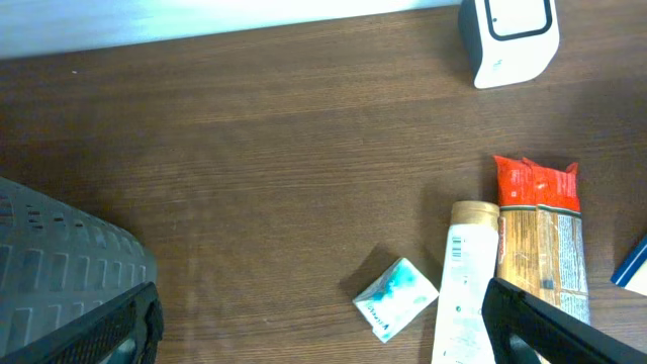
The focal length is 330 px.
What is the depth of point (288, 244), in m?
0.392
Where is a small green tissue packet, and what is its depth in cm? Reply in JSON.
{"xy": [400, 293], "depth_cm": 33.6}
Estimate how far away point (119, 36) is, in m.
0.484
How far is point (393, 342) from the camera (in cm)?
35.3
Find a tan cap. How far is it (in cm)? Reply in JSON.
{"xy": [477, 212], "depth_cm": 34.4}
